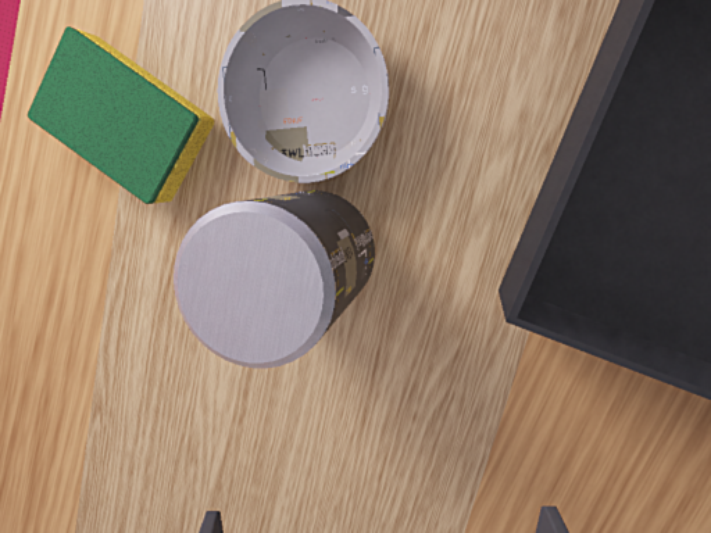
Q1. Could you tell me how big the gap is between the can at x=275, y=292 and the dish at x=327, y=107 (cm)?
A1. 0.5 cm

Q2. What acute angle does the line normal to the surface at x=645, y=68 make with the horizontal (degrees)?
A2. 90 degrees

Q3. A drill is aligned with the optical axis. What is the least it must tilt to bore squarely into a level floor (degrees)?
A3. 16 degrees

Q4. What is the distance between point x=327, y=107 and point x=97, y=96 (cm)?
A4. 13.5 cm

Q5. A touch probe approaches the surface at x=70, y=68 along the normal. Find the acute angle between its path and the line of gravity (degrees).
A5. 0 degrees

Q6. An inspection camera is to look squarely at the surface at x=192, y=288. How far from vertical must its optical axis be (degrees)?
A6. 0 degrees

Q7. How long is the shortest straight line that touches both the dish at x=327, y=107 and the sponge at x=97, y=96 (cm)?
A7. 1.8 cm

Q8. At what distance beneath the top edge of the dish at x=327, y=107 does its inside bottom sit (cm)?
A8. 2.6 cm

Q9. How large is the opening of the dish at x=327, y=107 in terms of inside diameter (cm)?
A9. 8.8 cm

